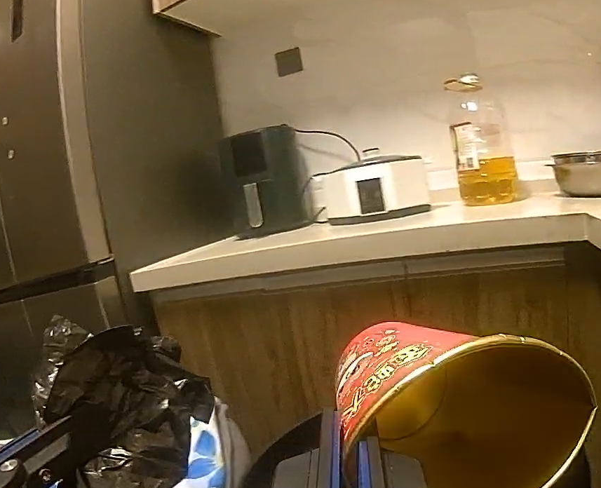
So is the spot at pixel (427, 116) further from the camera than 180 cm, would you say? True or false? False
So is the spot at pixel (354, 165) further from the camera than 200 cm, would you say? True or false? False
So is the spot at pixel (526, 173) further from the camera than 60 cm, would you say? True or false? True
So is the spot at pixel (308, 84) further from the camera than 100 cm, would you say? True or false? True
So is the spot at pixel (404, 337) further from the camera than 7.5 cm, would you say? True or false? True
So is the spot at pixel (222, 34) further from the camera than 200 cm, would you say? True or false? False
